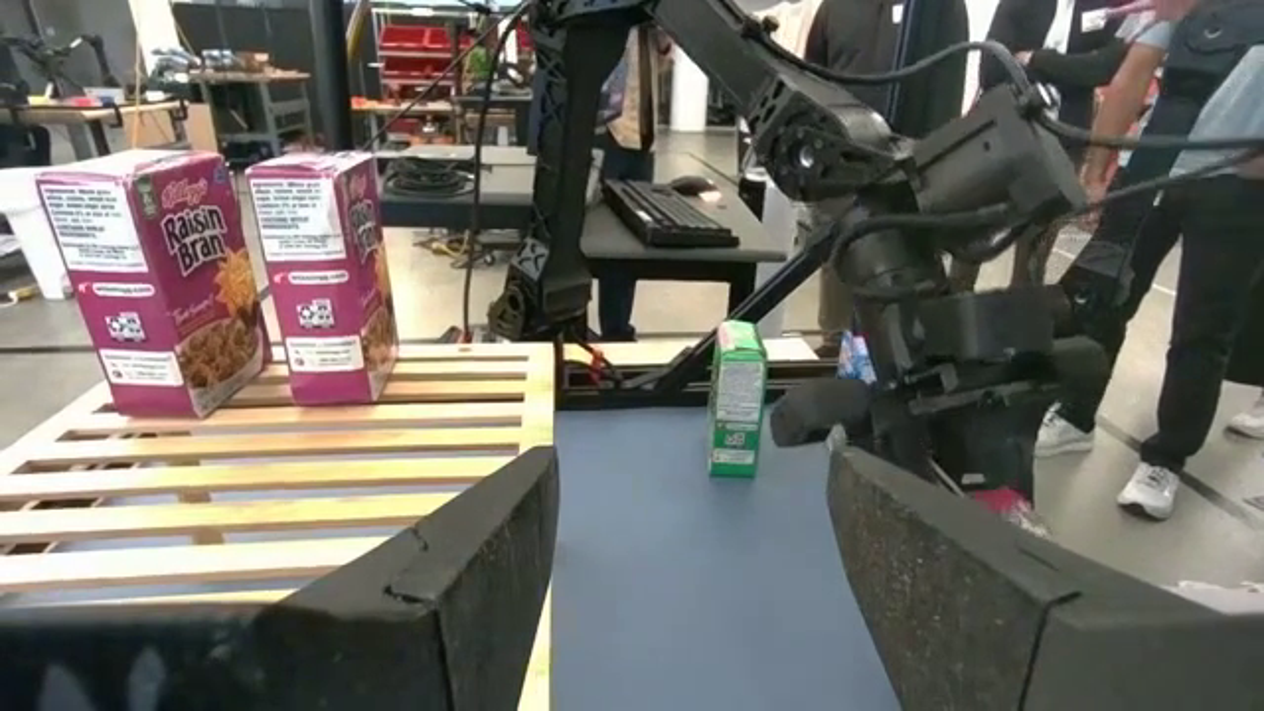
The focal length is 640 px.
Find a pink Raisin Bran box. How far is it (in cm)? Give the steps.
Pixel: (139, 204)
Opposite edges: (125, 152), (200, 416)
Size in pixels = √((200 − 125)² + (416 − 152)²) = 274 px
Real size ≈ 12.8 cm
Depth = focal length × real size / size in pixels = 640 × 12.8 / 274 = 29.9 cm
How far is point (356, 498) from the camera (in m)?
0.27
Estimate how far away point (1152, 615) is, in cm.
5.5
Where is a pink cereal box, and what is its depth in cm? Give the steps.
Pixel: (313, 190)
Opposite edges: (309, 154), (341, 403)
Size in pixels = √((341 − 309)² + (403 − 154)²) = 251 px
Real size ≈ 12.3 cm
Depth = focal length × real size / size in pixels = 640 × 12.3 / 251 = 31.4 cm
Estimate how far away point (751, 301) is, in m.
0.66
